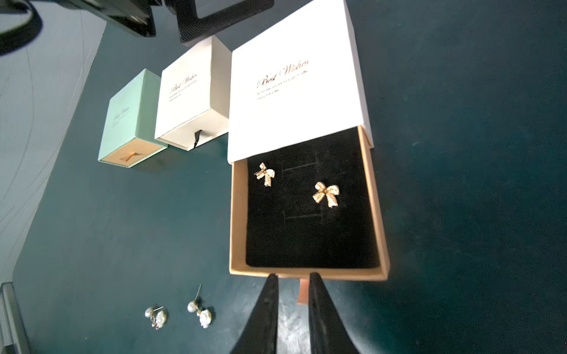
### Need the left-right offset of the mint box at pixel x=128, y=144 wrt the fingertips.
Left by 19.1 cm.

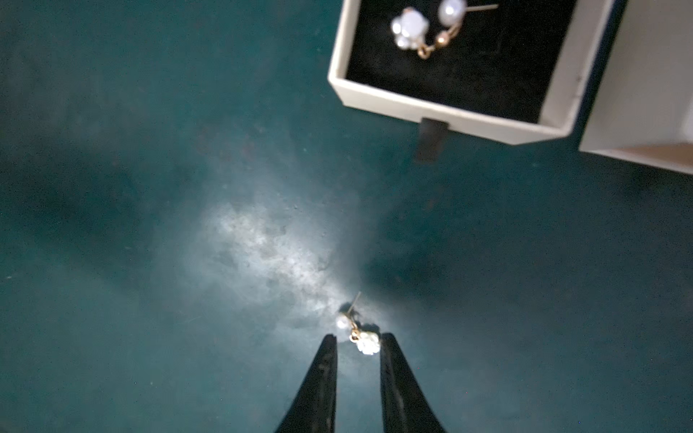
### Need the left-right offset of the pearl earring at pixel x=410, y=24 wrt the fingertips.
Right by 1.7 cm.

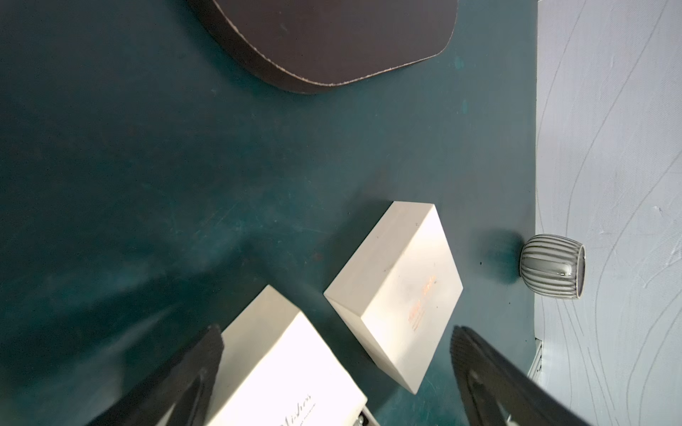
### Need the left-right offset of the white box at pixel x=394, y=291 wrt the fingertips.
Right by 3.4 cm.

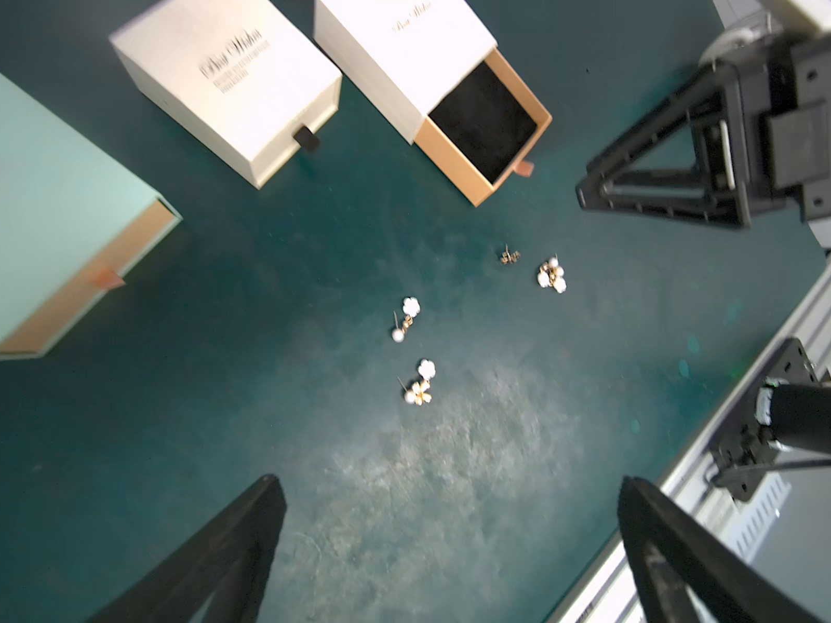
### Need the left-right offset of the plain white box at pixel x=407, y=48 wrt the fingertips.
Left by 3.0 cm.

